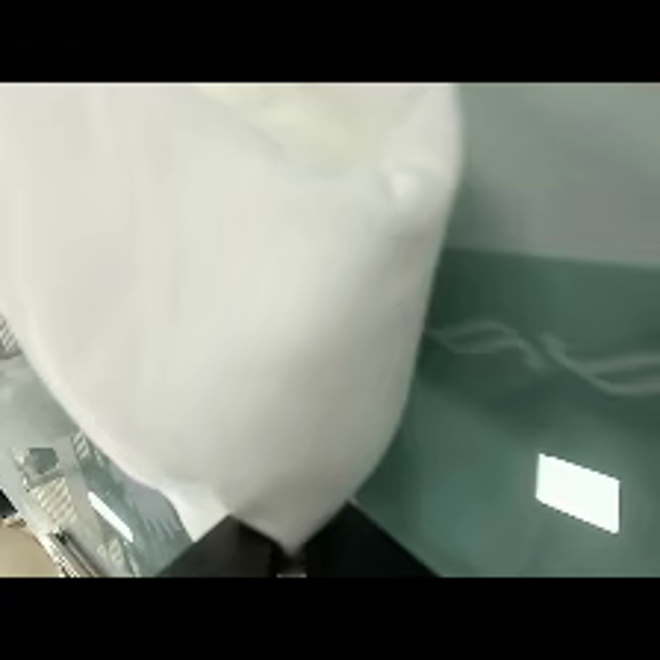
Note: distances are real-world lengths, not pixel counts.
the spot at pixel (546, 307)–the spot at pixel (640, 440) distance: 1 inch
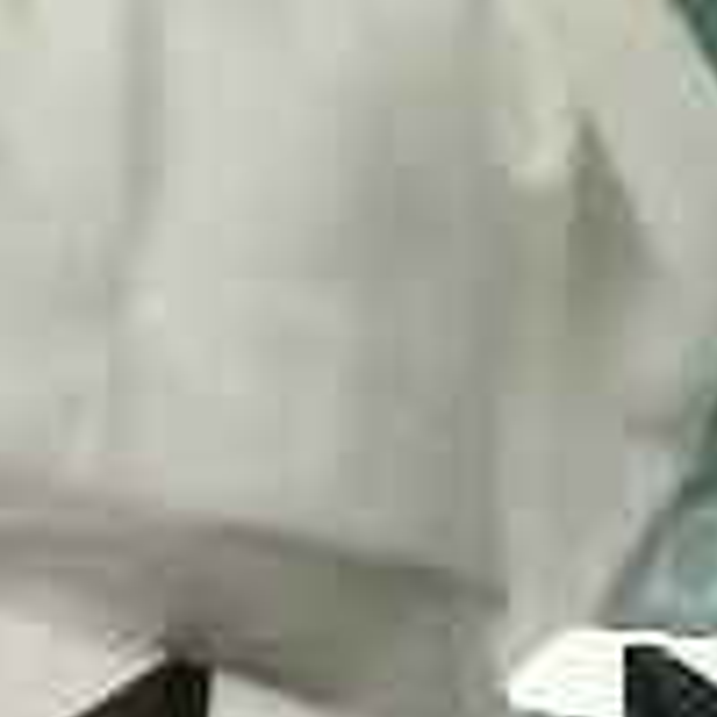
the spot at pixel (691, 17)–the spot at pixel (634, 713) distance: 3 inches
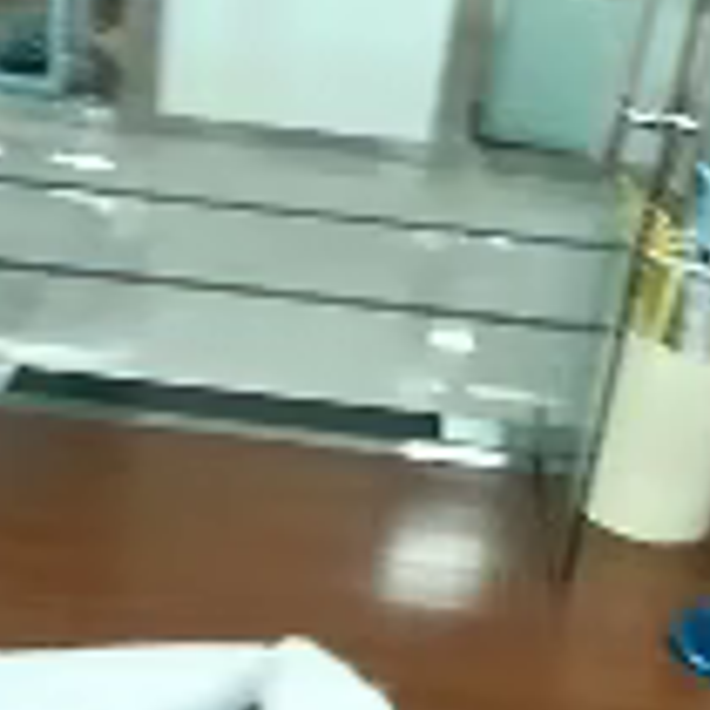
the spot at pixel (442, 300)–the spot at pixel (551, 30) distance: 19 inches
